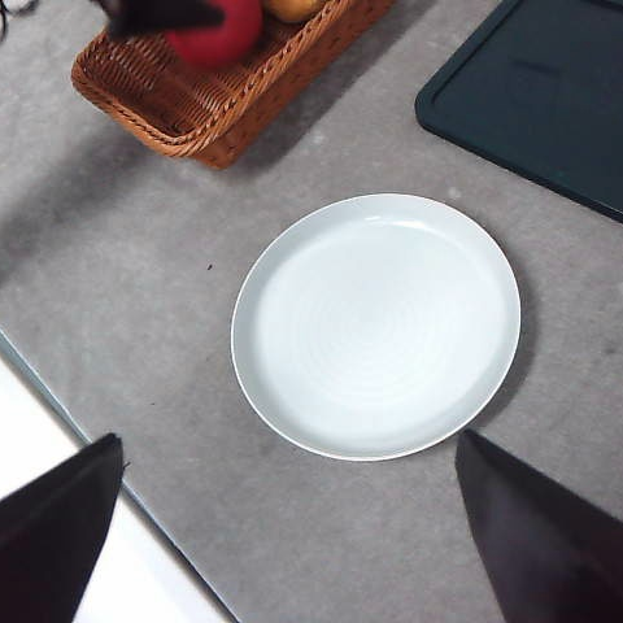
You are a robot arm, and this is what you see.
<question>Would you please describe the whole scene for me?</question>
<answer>A round white plate sits on a grey surface, with a brown woven basket holding a round red item and a yellowish one at the top. Part of a dark, flat board or tray with rounded corners is visible at the upper right. Two dark gripper fingers reach in from the lower corners.</answer>
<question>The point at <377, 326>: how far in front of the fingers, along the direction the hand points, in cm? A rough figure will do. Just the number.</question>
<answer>25</answer>
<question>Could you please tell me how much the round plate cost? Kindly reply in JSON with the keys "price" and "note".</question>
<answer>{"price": null, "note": "The price of the plate can't be told from the photo."}</answer>
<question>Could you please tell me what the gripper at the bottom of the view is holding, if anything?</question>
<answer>Nothing; its fingers are apart.</answer>
